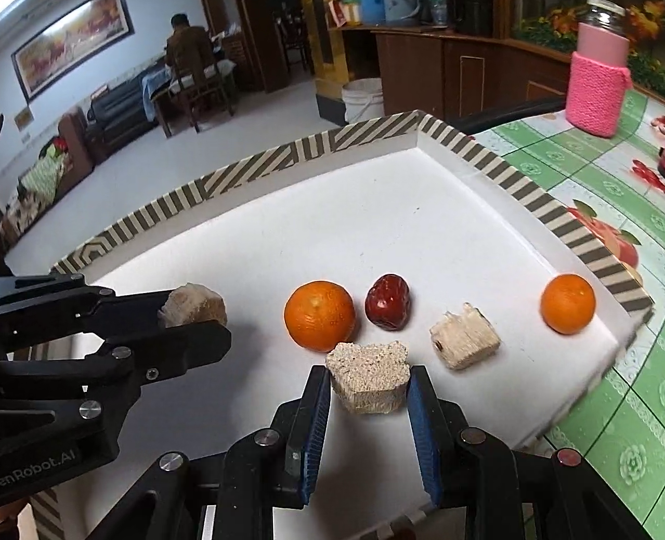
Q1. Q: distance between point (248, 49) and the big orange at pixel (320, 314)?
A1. ~381.4cm

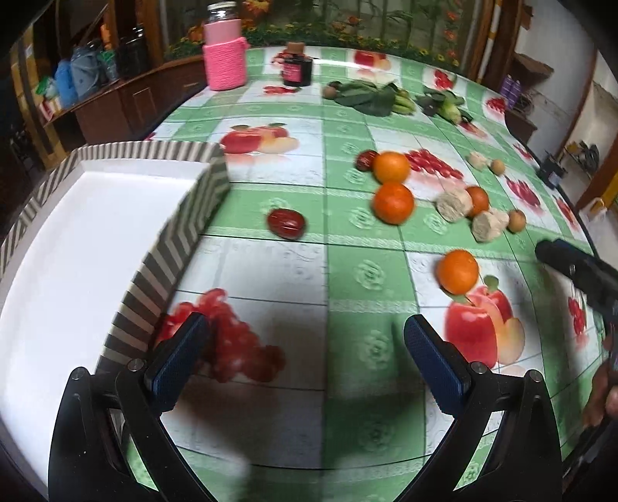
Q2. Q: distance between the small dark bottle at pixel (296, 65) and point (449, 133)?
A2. ~29.3cm

